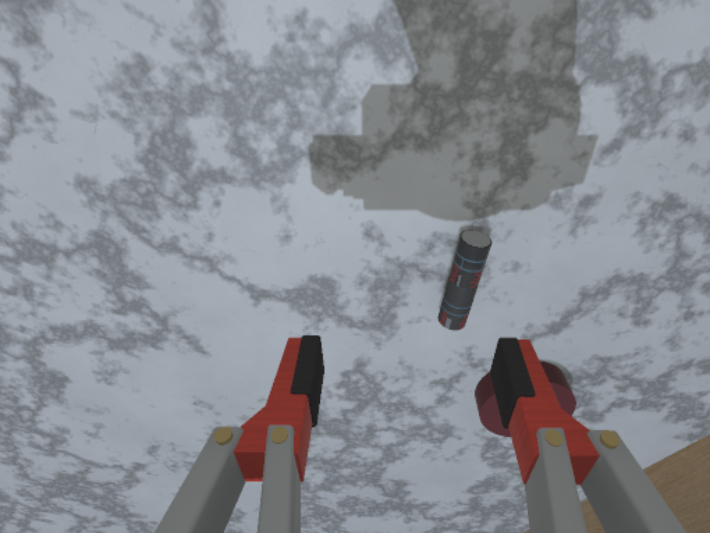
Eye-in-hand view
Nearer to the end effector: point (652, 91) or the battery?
The battery is the closer one.
